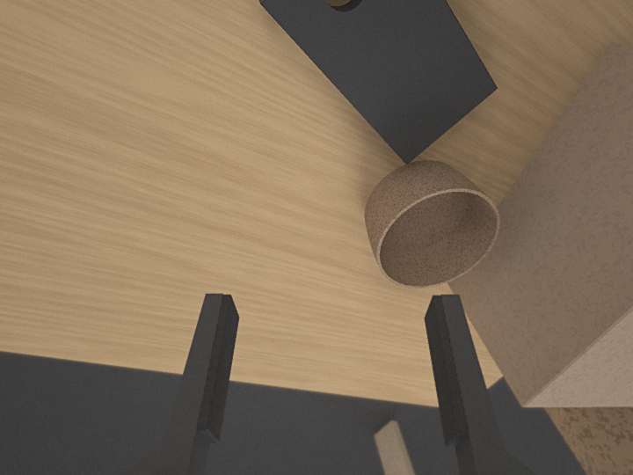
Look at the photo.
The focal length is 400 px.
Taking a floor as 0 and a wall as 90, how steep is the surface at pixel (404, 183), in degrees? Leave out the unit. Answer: 85
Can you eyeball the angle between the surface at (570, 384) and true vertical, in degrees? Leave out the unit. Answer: 90
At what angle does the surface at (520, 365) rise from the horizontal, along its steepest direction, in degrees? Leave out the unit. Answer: 90
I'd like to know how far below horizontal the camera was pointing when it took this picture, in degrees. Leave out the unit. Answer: 50
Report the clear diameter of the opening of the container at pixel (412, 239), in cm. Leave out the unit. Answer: 5.9
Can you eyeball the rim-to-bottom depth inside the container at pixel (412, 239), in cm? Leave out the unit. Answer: 2.6
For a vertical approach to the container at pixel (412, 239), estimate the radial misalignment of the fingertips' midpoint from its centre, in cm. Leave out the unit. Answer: 7.0
